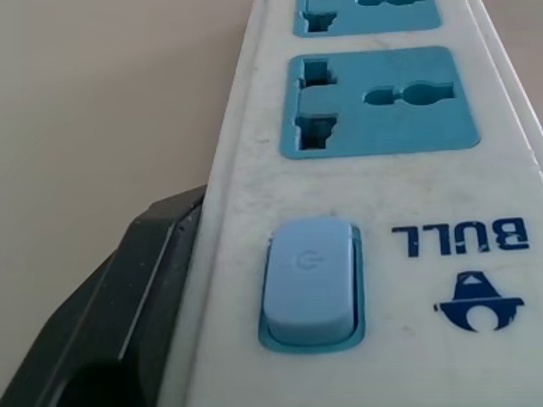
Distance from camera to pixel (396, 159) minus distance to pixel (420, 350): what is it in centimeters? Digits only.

2

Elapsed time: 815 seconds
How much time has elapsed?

The elapsed time is 815 seconds.

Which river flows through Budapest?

The Danube

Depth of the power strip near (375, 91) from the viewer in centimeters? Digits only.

10

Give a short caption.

Close-up of a white and blue power strip

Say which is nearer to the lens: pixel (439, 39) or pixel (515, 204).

pixel (515, 204)

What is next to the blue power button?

The dark blue BULL logo is next to the power button.

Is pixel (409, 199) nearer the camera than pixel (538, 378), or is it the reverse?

pixel (538, 378)

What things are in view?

Power strip, blue switch, sockets, logo, black gripper part

